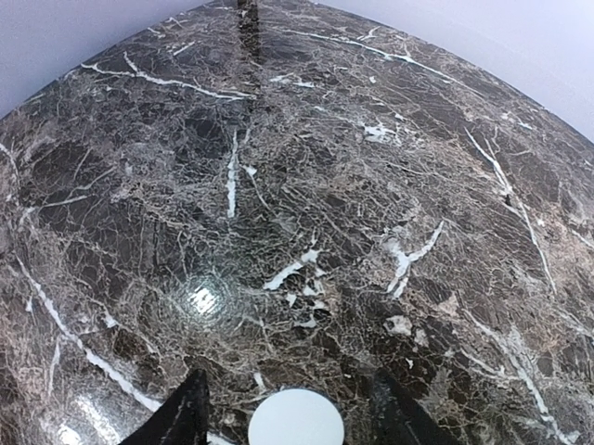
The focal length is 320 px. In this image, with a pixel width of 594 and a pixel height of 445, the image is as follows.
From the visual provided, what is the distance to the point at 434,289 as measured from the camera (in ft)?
0.58

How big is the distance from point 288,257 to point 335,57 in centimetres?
25.2

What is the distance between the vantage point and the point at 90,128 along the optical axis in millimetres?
259

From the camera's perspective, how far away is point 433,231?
0.20 meters

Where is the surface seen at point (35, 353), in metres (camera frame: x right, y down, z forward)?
(-0.160, 0.083, 0.146)

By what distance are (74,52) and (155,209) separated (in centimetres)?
34.9

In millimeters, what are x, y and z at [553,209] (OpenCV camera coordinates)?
(234, -13, 213)

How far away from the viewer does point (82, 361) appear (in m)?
0.15

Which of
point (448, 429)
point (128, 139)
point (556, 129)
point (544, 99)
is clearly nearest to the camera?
point (448, 429)

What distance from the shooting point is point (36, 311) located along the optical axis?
161mm

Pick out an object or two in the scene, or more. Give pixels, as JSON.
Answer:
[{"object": "glue stick", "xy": [295, 420]}]

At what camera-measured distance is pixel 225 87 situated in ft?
0.94

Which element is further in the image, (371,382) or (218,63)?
(218,63)

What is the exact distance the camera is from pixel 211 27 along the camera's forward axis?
378mm

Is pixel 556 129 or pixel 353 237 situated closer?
pixel 353 237

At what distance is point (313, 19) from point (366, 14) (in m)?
0.10

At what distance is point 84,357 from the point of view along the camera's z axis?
0.15 m

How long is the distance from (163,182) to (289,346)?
0.14 m
